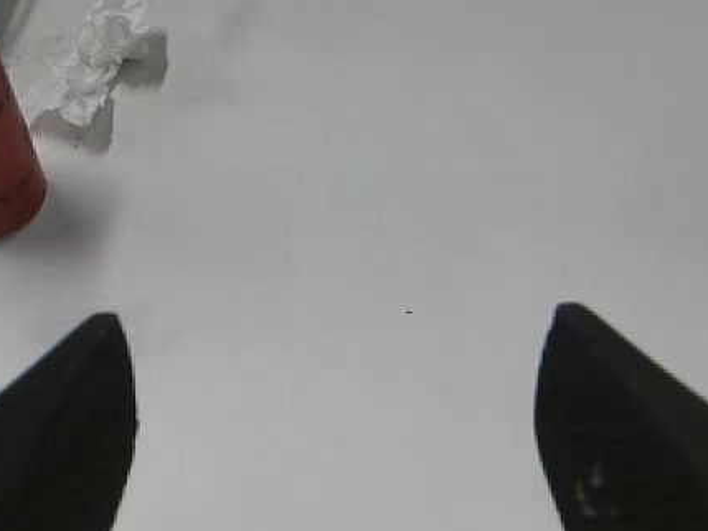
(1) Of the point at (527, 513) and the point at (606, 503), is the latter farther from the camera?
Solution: No
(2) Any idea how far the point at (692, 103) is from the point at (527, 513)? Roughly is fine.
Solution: About 26 cm
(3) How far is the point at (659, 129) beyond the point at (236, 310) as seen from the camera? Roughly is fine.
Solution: About 8 cm
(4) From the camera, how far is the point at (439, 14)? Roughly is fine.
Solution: About 49 cm
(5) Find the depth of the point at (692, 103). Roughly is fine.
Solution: About 46 cm
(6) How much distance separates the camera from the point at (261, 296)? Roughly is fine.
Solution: About 37 cm
